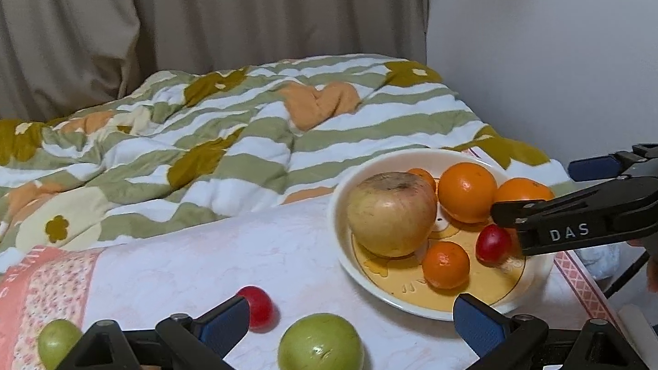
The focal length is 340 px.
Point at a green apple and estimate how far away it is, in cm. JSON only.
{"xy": [321, 351], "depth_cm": 18.9}
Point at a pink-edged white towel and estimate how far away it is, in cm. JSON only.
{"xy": [241, 255], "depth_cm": 29.6}
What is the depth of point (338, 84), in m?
0.882
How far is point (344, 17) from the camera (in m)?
1.207
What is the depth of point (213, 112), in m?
0.861
